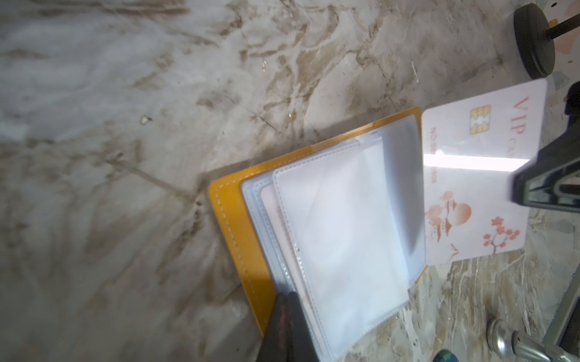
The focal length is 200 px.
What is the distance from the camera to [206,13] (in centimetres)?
9.9

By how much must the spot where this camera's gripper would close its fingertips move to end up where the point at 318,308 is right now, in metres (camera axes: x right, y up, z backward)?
(0.016, -0.001, -0.003)

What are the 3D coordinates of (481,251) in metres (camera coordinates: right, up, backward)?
(0.116, -0.034, -0.121)

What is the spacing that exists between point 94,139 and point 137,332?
68 mm

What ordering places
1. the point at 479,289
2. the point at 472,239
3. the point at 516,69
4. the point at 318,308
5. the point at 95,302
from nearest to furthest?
the point at 95,302
the point at 318,308
the point at 472,239
the point at 479,289
the point at 516,69

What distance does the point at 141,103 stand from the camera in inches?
3.26

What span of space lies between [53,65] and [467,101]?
6.76 inches

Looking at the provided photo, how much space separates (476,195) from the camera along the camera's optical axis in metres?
0.11

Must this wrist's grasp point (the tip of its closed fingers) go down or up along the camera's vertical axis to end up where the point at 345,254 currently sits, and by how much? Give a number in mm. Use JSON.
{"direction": "up", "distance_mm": 20}

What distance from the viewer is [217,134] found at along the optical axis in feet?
0.31

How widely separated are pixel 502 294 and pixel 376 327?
18.7cm

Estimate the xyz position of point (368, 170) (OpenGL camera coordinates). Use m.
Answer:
(0.045, 0.010, -0.111)

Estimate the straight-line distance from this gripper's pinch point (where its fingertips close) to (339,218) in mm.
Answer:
47

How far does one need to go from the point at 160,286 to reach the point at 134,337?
17 mm

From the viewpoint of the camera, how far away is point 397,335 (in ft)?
0.44

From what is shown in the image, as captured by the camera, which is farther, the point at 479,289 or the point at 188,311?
the point at 479,289

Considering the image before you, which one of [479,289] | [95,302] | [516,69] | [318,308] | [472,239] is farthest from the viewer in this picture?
[516,69]

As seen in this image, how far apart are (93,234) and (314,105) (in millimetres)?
117

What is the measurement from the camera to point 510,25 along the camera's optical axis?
0.31 meters

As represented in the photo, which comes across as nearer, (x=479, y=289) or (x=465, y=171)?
(x=465, y=171)

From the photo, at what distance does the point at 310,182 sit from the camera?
3.79 inches

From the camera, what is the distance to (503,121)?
101 millimetres

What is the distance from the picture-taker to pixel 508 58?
0.29 m

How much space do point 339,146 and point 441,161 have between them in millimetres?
55

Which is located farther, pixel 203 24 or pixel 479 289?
pixel 479 289

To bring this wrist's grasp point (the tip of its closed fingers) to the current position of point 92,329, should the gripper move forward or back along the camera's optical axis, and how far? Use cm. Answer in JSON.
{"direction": "back", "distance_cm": 2.4}

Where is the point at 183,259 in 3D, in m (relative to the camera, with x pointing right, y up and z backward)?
(-0.042, -0.026, -0.084)
